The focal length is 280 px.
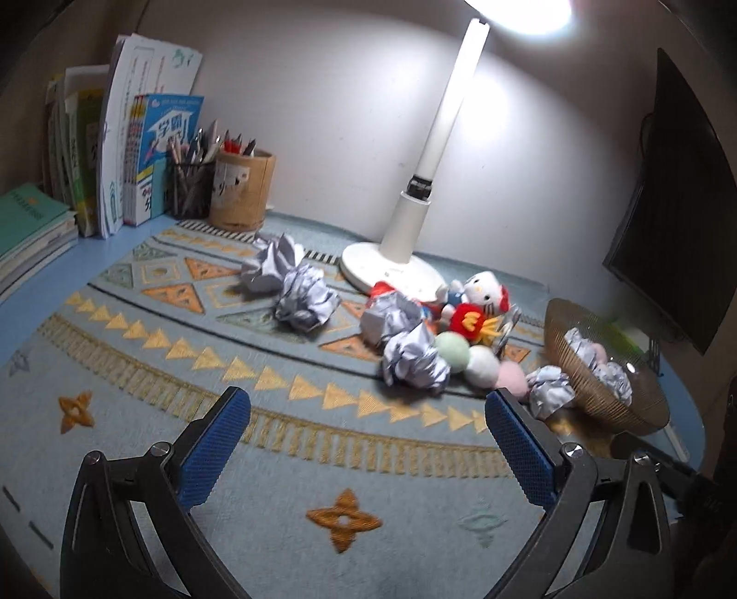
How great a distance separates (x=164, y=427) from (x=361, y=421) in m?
0.144

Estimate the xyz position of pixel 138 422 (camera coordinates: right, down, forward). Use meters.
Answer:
(-0.153, 0.078, 0.133)

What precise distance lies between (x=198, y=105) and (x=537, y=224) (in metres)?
0.655

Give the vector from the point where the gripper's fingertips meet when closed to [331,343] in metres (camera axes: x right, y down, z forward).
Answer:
(-0.031, -0.002, 0.133)

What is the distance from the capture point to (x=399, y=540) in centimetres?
12.9

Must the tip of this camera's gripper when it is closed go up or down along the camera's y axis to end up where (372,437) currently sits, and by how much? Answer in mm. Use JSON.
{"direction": "down", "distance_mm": 60}

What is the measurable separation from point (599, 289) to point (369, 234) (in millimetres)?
557

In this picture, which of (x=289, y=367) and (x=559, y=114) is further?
(x=559, y=114)

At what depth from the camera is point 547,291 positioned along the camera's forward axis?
0.510 m

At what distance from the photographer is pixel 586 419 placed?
0.861 ft

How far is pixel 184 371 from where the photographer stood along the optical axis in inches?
7.17

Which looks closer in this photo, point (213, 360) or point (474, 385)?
point (213, 360)

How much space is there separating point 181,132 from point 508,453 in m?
0.560

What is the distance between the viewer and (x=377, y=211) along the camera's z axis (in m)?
0.460

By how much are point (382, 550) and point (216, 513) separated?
0.098m

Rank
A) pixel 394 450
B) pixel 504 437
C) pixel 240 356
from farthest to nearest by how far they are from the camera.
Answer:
pixel 240 356 > pixel 394 450 > pixel 504 437

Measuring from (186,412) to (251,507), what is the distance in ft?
0.259

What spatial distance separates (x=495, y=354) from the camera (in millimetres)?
277

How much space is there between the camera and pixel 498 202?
0.436 metres

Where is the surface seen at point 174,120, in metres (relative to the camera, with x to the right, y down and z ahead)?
(-0.304, -0.297, 0.298)

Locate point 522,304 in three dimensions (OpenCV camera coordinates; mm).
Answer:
(301, -7, 486)

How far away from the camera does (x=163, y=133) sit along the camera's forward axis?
0.291 meters

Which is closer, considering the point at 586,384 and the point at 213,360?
the point at 213,360

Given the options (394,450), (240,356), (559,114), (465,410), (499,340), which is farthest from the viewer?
(559,114)

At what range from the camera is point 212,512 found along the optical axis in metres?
0.111

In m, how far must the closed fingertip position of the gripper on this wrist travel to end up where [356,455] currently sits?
0.081

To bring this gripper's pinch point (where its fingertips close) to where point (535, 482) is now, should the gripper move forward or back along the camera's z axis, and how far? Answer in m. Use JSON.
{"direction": "back", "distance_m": 0.068}
